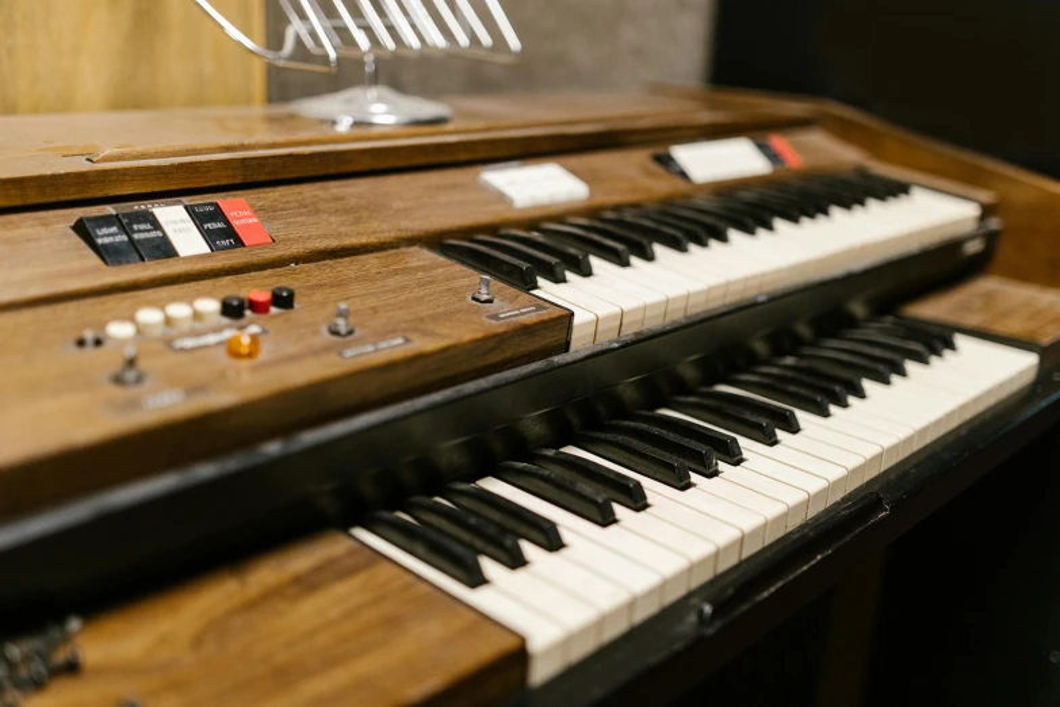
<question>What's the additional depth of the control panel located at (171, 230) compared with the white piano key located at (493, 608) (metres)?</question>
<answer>0.132</answer>
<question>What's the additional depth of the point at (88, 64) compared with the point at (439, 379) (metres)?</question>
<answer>0.245</answer>
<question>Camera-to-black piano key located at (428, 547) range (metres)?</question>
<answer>0.731</answer>
